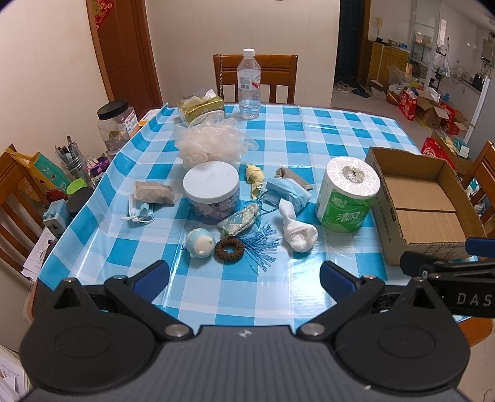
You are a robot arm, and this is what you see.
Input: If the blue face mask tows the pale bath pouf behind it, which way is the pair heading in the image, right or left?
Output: Right
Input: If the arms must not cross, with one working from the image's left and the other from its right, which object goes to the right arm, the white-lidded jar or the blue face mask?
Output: The blue face mask
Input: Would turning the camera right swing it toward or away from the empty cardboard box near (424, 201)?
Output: Toward
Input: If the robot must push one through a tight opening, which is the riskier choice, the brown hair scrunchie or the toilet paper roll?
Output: The toilet paper roll
